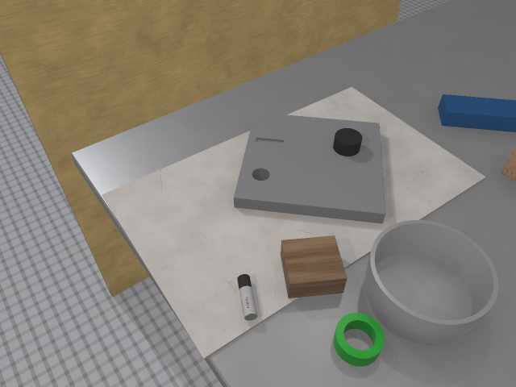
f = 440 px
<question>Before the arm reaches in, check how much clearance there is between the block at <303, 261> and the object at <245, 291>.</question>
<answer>3.8 centimeters</answer>
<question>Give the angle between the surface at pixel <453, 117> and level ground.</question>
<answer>90°</answer>
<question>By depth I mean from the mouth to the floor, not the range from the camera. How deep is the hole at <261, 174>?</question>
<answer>1.8 centimeters</answer>
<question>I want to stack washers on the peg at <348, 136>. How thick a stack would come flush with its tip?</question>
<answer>2.0 centimeters</answer>
